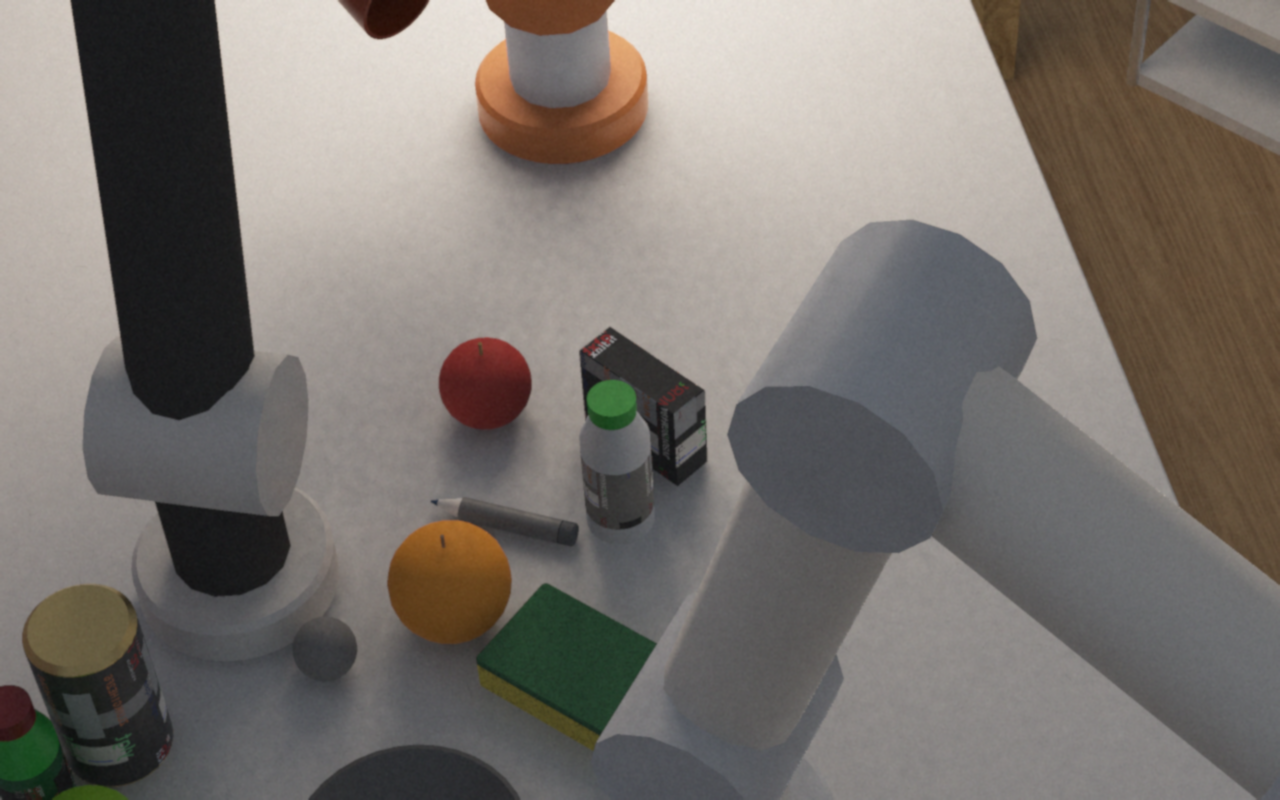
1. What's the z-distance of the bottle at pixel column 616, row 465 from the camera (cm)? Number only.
154
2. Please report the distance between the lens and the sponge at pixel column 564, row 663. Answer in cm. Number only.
151
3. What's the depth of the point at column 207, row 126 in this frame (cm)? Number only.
134
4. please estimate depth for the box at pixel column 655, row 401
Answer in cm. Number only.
159
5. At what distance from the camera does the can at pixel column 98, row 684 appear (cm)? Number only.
142
